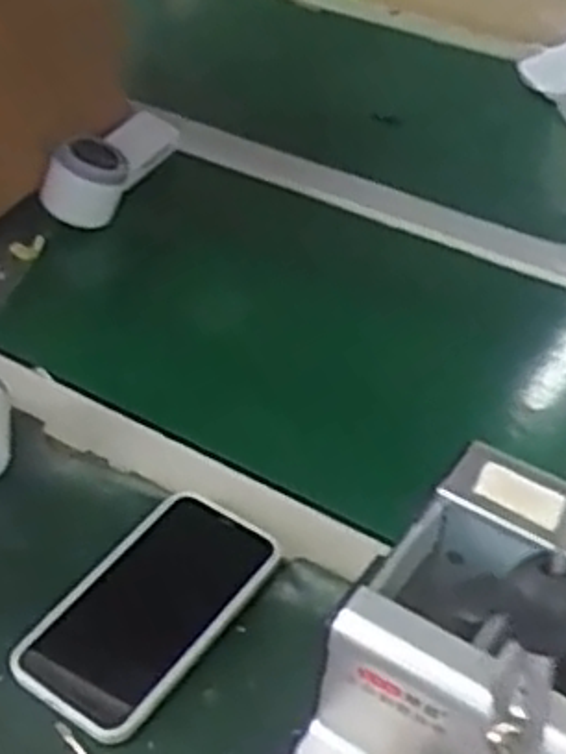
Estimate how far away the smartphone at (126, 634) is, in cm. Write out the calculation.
Opposite edges: (230, 512), (55, 712)
Real size across the view: about 13.8 cm
Size in the image = sqrt((230 - 55)^2 + (712 - 512)^2) = 266 px
Focal length: about 1120 px
Distance = focal length * real size / size in the image = 1120 * 13.8 / 266 = 58.1 cm
